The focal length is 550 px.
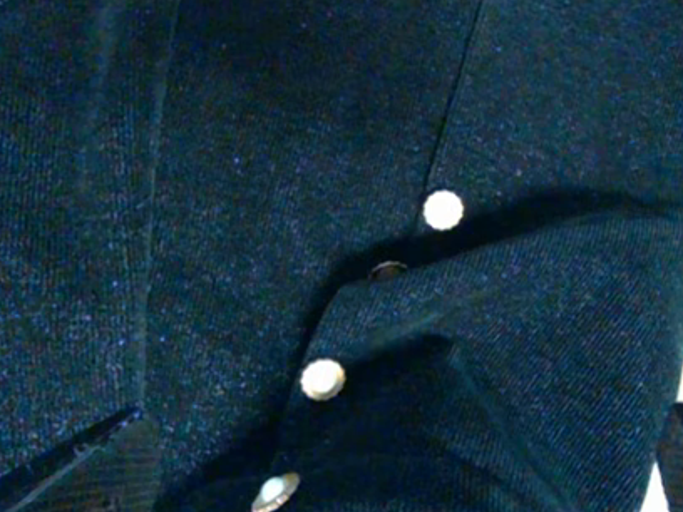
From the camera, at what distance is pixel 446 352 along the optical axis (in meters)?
0.284

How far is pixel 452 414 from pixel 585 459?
76 mm

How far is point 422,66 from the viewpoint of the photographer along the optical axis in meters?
0.314

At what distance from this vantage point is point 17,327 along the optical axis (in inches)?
10.80

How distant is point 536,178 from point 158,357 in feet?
0.761

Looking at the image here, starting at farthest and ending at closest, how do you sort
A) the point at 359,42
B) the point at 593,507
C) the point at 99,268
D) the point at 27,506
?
the point at 359,42 → the point at 99,268 → the point at 593,507 → the point at 27,506

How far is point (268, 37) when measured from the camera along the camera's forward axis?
1.032 feet

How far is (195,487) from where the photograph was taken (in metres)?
0.296

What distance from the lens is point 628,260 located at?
288 mm

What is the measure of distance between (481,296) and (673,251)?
0.120 meters

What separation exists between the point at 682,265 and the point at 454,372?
149mm

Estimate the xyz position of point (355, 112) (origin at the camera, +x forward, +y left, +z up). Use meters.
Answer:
(0.312, -0.009, 0.082)

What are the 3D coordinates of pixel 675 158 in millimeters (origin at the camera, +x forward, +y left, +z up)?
(313, -206, 60)

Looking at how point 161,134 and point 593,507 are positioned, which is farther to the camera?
point 161,134

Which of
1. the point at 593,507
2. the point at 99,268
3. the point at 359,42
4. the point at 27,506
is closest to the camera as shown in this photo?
the point at 27,506

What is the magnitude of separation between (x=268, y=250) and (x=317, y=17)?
0.139 meters

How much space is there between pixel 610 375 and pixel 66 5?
0.359 m

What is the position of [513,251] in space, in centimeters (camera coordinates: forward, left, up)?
(28.2, -9.2, 0.2)

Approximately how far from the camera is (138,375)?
29.4 centimetres

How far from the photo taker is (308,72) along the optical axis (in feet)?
1.029

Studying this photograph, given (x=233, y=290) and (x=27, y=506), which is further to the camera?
(x=233, y=290)

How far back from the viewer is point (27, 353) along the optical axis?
27.4 cm

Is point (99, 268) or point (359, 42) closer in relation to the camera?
point (99, 268)
